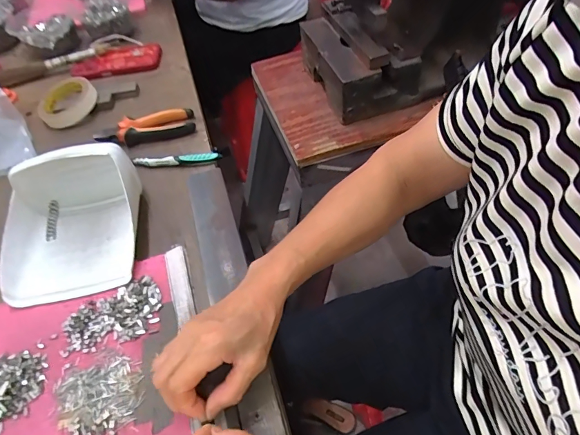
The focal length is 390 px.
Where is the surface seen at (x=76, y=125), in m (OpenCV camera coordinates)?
(-0.364, -0.157, 0.660)

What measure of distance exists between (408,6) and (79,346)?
65.6 centimetres

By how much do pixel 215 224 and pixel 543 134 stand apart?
1.132 ft

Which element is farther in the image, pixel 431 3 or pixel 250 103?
pixel 250 103

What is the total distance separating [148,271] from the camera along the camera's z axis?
44.3cm

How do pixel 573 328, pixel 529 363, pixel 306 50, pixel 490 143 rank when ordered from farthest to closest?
1. pixel 306 50
2. pixel 490 143
3. pixel 529 363
4. pixel 573 328

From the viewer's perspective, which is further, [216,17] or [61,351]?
[216,17]

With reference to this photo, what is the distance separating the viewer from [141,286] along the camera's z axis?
16.82 inches

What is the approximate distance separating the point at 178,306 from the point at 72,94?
0.48 meters

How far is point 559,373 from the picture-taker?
254 millimetres

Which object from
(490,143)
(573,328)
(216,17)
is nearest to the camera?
(573,328)

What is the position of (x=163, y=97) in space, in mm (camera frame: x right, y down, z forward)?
(-230, -216, 706)

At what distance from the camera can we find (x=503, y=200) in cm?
29.0

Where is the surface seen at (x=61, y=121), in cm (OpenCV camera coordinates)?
(-38.0, -16.0, 64.5)

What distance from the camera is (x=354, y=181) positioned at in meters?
0.42

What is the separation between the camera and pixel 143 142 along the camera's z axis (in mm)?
596

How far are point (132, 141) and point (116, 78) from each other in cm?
19.8

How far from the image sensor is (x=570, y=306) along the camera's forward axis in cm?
23.9

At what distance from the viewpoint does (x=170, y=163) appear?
1.841 feet

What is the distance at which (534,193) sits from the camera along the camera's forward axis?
0.27 metres

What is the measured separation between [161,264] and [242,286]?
0.14 metres

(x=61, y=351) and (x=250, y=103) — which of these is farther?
(x=250, y=103)

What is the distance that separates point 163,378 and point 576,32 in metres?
0.37
